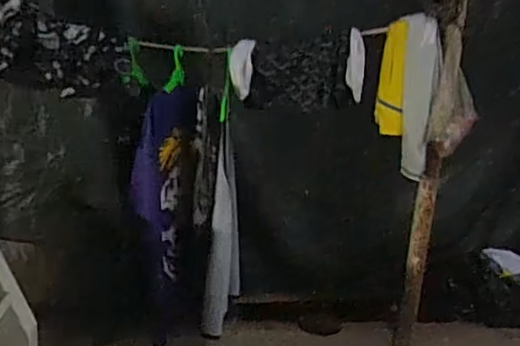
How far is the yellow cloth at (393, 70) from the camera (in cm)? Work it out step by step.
Edges: (395, 20), (388, 135)
Actual size ≈ 34.3 cm
Apparent size = √((395 - 388)² + (135 - 20)²) = 115 px
Focal length ≈ 560 px
Depth = focal length · actual size / apparent size = 560 · 34.3 / 115 = 167.0 cm
